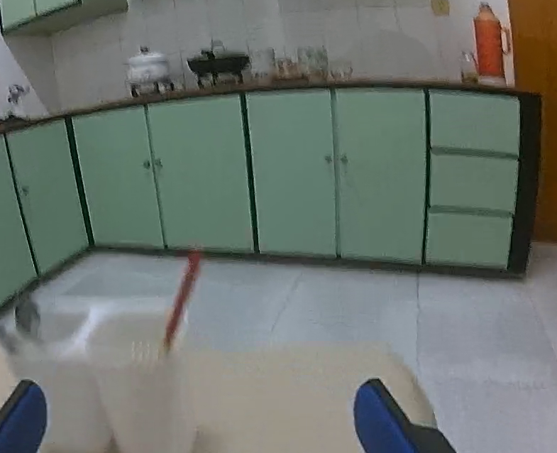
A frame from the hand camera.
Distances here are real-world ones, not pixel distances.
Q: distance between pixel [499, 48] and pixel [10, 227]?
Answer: 2.19 m.
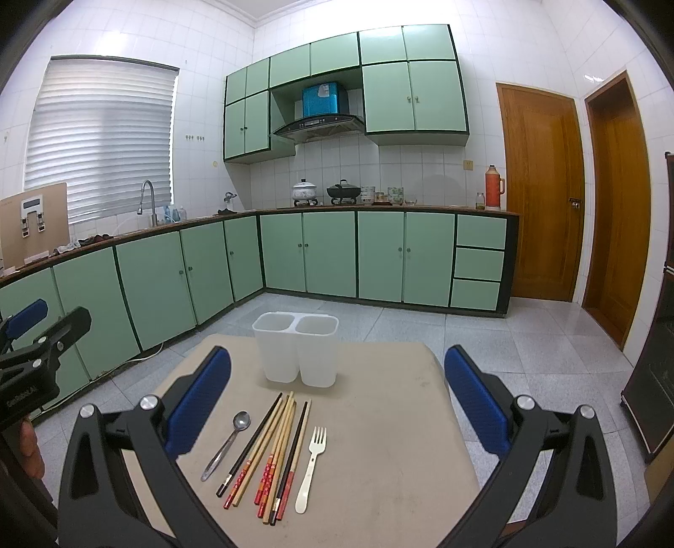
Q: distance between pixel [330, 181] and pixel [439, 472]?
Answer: 2.49 m.
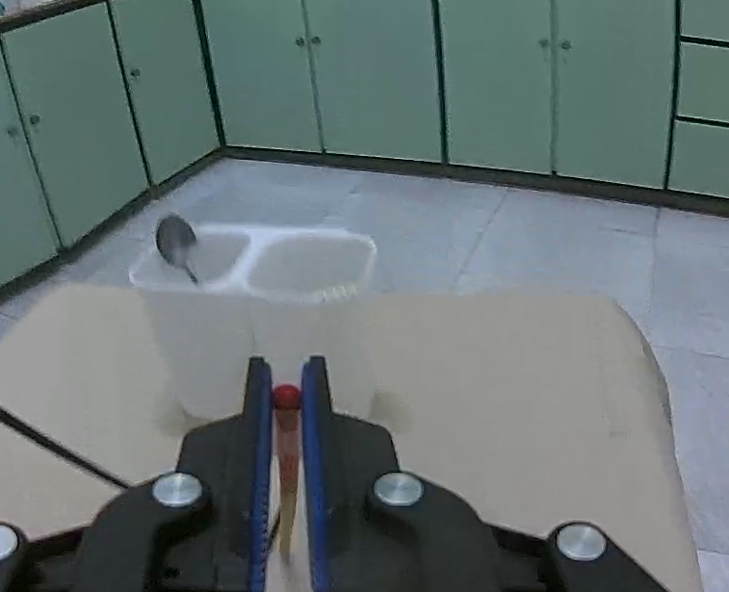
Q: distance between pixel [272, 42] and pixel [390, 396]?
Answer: 1.82 m.
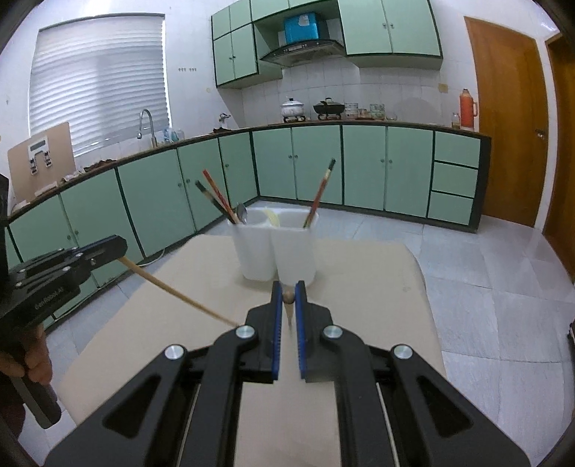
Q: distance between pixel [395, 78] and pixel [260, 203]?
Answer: 1.87 m.
